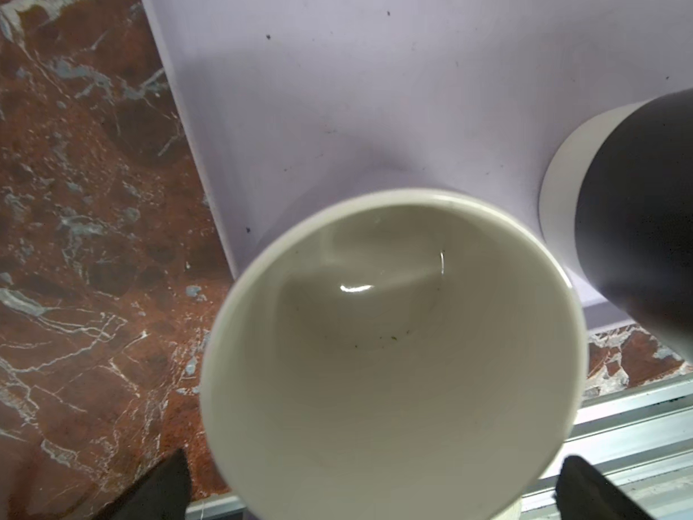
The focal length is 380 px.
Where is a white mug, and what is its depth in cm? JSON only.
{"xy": [371, 313], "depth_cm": 16.9}
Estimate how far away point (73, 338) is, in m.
0.164
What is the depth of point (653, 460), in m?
0.223
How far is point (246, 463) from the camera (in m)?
0.090
